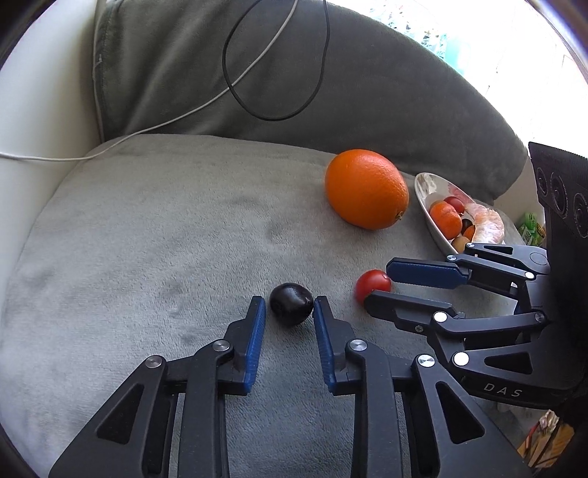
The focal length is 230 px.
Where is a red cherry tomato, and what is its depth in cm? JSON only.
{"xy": [374, 279], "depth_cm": 13.5}
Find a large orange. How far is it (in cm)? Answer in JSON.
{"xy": [366, 189], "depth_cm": 15.1}
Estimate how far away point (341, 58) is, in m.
0.183
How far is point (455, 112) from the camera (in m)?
0.233
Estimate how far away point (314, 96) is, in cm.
20.7
